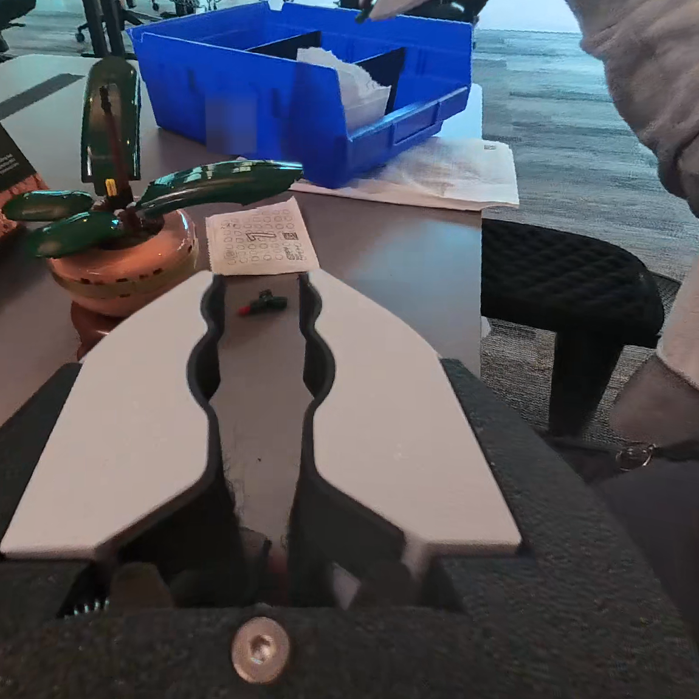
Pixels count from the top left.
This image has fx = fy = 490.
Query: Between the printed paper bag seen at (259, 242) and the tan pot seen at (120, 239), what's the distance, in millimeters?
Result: approx 134 mm
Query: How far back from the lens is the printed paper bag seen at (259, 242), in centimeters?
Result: 35.9 cm or so.
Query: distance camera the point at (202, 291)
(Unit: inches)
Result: I'd say 4.3 in.
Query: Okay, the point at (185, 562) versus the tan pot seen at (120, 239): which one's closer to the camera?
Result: The point at (185, 562), I think.
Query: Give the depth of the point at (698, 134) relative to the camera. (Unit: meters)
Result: About 0.406 m from the camera.
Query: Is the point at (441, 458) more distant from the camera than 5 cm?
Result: Yes.
